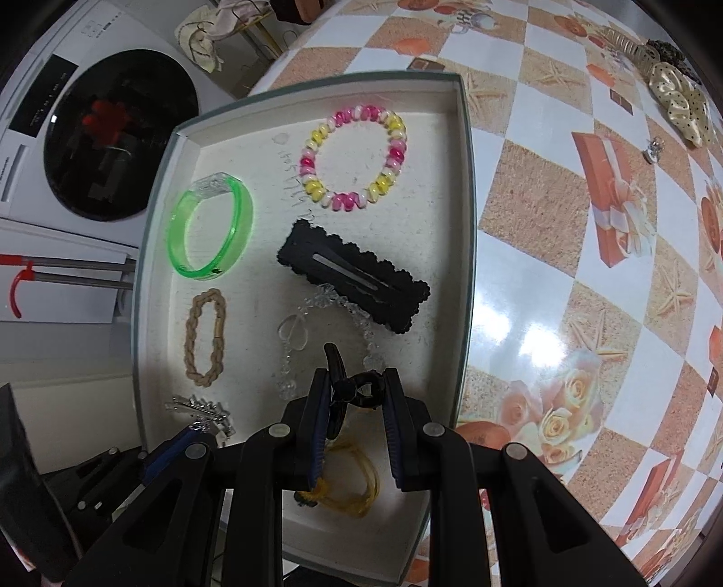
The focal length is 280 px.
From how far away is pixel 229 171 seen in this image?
171mm

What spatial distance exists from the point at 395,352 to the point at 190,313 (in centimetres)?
14.4

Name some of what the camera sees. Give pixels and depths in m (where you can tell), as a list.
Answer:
- tiled counter (542, 226): 0.121 m
- cream spotted scrunchie (683, 109)

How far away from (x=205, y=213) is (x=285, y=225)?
7.5 cm

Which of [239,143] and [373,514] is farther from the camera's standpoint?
[239,143]

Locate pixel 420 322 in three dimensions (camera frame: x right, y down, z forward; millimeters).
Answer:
(32, 7, 134)

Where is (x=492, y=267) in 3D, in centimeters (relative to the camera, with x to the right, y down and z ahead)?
(7.1, -2.1, 12.9)

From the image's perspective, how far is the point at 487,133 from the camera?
0.13m

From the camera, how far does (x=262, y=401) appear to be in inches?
6.12

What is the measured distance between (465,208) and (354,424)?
12.1cm

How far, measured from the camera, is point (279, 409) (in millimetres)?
152

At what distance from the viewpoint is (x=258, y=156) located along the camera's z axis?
16.4cm

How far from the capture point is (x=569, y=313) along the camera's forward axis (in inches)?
4.55

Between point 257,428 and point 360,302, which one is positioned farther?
point 257,428

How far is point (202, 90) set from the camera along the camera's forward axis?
551mm

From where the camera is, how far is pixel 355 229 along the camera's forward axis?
0.14 metres

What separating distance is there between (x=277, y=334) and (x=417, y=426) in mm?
99

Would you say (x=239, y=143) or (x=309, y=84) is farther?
(x=239, y=143)
